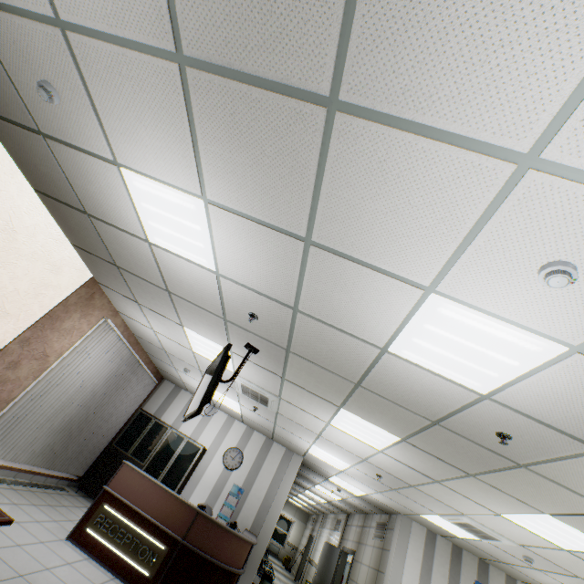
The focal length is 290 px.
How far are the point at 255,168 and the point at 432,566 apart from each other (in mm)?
10097

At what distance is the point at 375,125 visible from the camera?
1.56 m

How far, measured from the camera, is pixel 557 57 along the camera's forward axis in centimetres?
112

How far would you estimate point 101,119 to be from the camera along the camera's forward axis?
2.44 meters

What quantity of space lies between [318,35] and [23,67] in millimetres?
2656

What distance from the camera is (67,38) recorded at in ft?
6.73

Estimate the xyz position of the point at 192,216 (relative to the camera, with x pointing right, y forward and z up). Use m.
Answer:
(-0.96, 2.82, 0.73)

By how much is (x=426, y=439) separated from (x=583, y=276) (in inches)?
124

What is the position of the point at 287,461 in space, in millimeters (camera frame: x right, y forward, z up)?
(-118, 8414, -4878)

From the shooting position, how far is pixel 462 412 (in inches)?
123

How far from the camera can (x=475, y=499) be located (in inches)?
186

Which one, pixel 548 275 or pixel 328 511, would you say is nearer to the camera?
pixel 548 275

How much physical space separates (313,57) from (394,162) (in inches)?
26.6

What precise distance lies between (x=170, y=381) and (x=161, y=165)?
8509 millimetres

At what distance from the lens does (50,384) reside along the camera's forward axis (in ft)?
17.8

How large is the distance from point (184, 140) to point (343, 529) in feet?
50.2

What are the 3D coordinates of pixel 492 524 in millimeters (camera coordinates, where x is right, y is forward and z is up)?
(3574, 5211, -4144)

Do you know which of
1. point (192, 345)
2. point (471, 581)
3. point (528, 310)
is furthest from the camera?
point (471, 581)

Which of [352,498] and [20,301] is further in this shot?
[352,498]

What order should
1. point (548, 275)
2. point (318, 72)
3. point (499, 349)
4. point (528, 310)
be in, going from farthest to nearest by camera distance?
point (499, 349), point (528, 310), point (548, 275), point (318, 72)

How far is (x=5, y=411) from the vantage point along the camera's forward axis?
4.91 m

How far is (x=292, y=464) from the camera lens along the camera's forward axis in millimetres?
8344

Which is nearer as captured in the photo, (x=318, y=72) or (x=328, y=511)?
(x=318, y=72)
